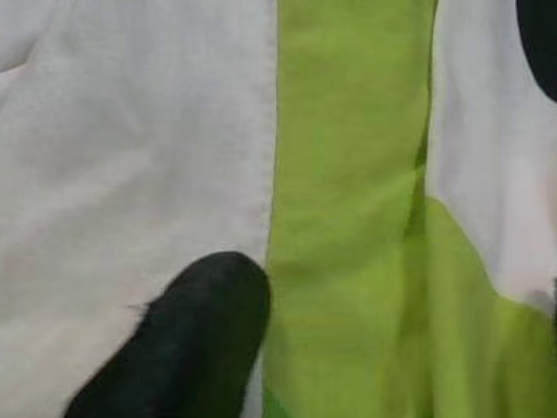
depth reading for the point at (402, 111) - 113 mm
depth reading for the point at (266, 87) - 116 mm
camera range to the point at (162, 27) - 119 mm
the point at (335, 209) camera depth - 109 mm
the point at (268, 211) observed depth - 110 mm
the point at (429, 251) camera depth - 102 mm
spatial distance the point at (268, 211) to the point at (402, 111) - 32 mm
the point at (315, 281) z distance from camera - 106 mm
